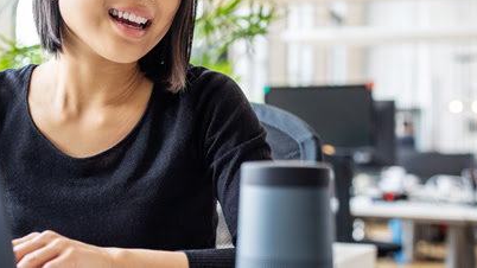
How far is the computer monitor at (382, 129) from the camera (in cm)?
482.4
